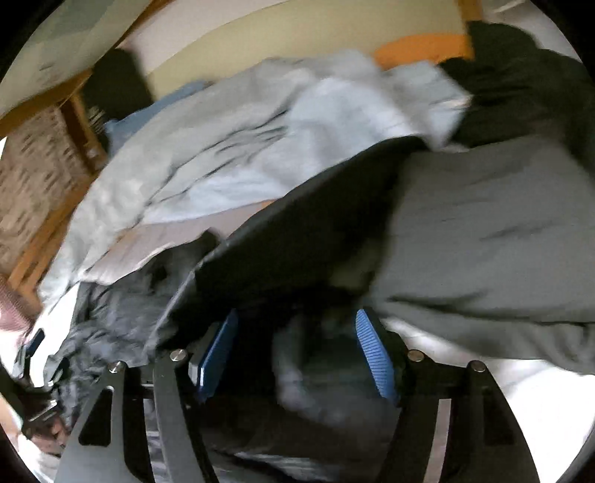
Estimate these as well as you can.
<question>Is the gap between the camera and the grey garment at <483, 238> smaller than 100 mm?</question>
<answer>No.</answer>
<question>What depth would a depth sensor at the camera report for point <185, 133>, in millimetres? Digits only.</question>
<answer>534</answer>
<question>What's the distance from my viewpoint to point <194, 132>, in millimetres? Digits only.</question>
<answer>532</answer>
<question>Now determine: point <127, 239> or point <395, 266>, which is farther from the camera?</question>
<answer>point <127, 239></answer>
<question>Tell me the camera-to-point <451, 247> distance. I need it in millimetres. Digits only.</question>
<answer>138</answer>
